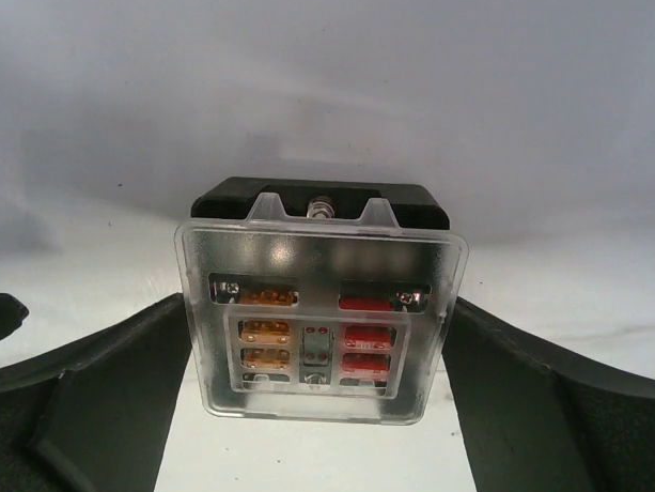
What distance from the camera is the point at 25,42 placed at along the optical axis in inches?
6.49

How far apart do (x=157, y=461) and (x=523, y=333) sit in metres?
0.106

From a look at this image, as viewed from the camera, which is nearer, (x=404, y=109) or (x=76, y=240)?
(x=404, y=109)

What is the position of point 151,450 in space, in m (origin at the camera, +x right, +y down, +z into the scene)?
(-0.048, 0.056, 0.114)

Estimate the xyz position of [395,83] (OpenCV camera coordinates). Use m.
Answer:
(0.027, -0.063, 0.168)

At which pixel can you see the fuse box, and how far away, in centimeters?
(320, 314), 13.3 centimeters

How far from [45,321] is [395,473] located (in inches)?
8.06

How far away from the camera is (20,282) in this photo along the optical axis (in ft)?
0.663

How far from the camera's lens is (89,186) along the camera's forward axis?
18.4 centimetres

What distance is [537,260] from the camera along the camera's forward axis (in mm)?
193

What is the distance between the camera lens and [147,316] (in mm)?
120

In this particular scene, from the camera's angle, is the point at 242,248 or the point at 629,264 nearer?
the point at 242,248

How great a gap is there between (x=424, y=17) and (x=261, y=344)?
133 millimetres

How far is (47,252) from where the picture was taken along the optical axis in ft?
0.641

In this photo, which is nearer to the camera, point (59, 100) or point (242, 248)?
point (242, 248)

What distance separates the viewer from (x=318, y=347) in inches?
5.41

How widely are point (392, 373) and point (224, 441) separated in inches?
5.45

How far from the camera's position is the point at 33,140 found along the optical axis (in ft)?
0.583
